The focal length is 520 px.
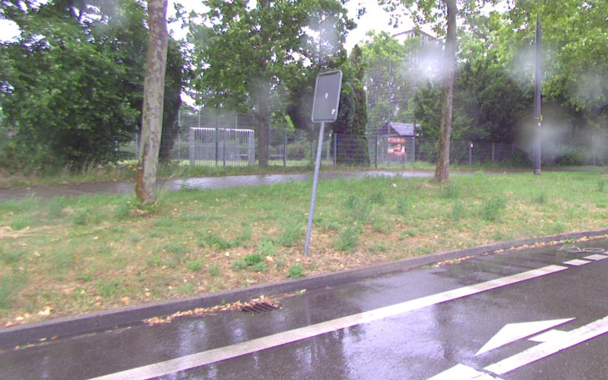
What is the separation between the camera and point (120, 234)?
24.0ft

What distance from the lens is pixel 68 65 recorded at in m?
14.6

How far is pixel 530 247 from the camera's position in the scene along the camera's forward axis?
359 inches

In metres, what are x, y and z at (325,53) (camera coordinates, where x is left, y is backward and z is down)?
(-0.91, -20.66, -5.28)

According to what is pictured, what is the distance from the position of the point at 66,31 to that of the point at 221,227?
10.1m

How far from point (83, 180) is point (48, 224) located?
7247 mm

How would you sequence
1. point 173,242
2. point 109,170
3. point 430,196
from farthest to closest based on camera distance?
point 109,170, point 430,196, point 173,242

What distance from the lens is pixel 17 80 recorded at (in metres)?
14.4

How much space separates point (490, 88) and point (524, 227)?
19.9 metres

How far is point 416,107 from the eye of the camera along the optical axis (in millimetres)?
29073

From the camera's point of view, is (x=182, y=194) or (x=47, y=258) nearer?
(x=47, y=258)

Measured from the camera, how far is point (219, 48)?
22.7 m

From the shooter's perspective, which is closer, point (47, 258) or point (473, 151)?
point (47, 258)

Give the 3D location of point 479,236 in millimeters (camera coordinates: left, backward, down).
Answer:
(-3152, -8997, 802)

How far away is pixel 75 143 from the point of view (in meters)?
16.7

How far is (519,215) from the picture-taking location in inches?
414

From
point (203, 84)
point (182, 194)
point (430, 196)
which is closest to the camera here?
point (182, 194)

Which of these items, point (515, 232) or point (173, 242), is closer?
point (173, 242)

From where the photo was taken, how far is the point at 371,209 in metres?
9.71

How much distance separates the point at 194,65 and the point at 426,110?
14.0 meters

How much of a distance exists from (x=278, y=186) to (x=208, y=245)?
5369mm

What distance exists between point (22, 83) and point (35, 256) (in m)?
9.91

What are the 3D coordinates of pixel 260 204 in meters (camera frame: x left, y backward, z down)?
(0.78, -9.95, 0.25)
